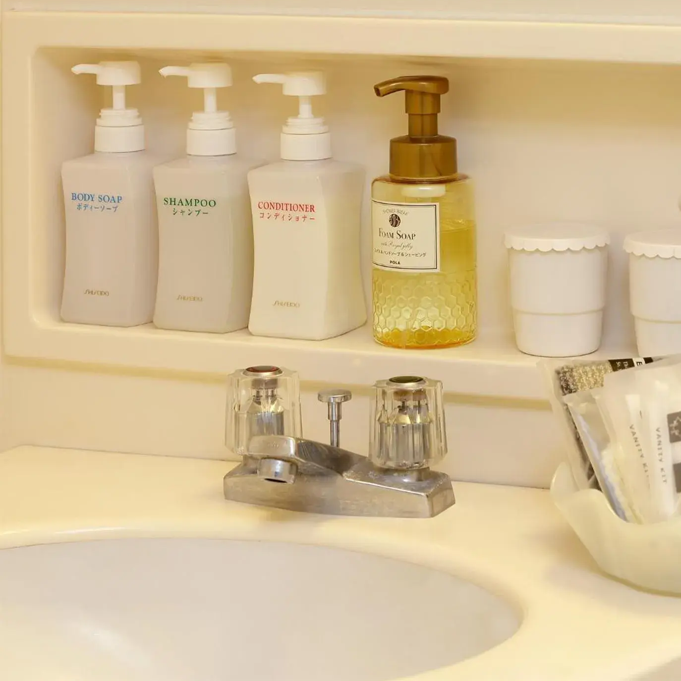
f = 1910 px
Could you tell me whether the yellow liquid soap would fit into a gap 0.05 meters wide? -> Nope
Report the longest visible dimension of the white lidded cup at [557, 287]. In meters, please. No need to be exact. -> At its longest, the white lidded cup at [557, 287] measures roughly 0.1 meters.
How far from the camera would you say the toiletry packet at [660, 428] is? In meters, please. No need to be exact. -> Looking through the camera, the toiletry packet at [660, 428] is about 1.2 meters away.
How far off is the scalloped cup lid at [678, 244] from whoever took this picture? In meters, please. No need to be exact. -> The depth at the scalloped cup lid at [678, 244] is 1.4 meters.
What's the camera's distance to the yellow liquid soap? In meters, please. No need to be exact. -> The yellow liquid soap lies at roughly 1.4 meters from the camera.
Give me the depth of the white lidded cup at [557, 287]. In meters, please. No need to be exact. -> Along the camera's viewing axis, the white lidded cup at [557, 287] is 1.4 meters out.
